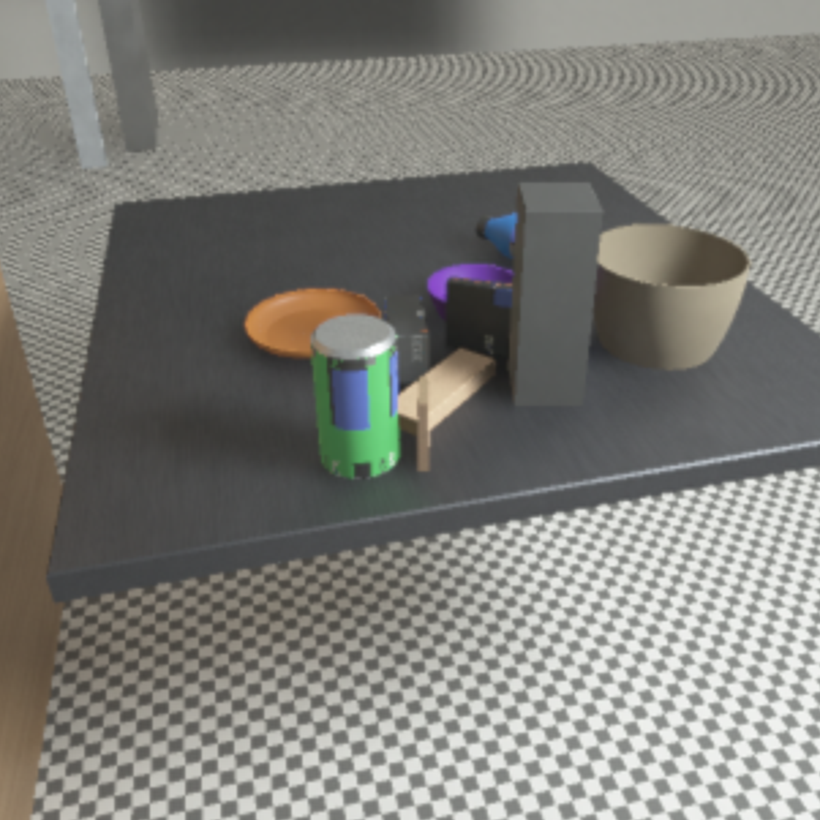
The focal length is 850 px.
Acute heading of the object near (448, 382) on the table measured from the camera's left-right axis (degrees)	54
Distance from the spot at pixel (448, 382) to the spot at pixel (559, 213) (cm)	19.3
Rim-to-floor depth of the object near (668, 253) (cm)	9.6
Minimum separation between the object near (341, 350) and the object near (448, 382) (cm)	1.9
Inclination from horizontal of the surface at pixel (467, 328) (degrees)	90
